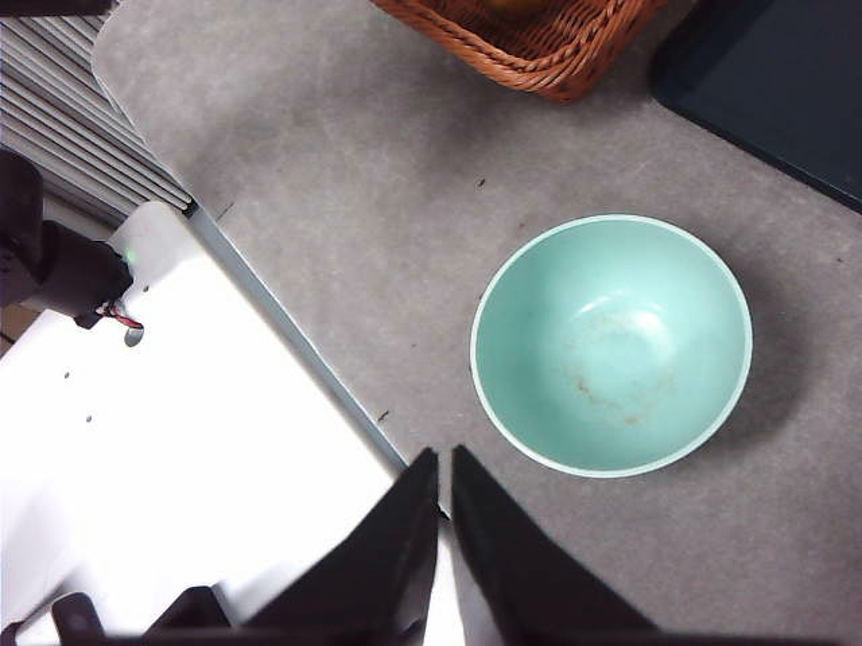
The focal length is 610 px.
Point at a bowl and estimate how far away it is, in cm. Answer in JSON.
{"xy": [613, 345], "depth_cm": 31.7}
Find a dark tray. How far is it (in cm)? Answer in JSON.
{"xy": [775, 88], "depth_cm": 32.4}
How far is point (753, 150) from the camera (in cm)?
31.9
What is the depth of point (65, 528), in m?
0.425
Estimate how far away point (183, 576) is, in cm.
37.3
